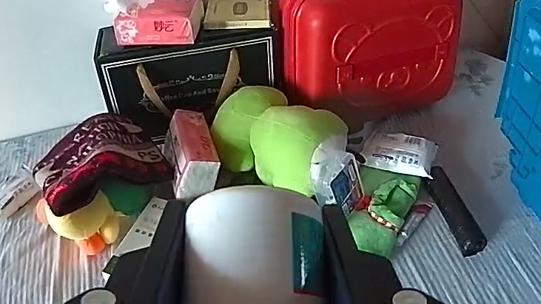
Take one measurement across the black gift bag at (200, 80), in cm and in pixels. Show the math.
True size ~ 28.4 cm
Edges: (100, 83), (280, 79)
Size in the image = sqrt((280 - 100)**2 + (83 - 79)**2) = 180 px
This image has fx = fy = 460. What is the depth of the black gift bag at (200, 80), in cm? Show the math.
Distance from the camera = focal length * true size / size in the image = 460 * 28.4 / 180 = 72.6 cm
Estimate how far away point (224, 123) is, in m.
0.658
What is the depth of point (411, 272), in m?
0.519
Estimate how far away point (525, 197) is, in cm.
56.7
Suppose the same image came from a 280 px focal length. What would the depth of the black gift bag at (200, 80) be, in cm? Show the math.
Distance from the camera = focal length * true size / size in the image = 280 * 28.4 / 180 = 44.2 cm
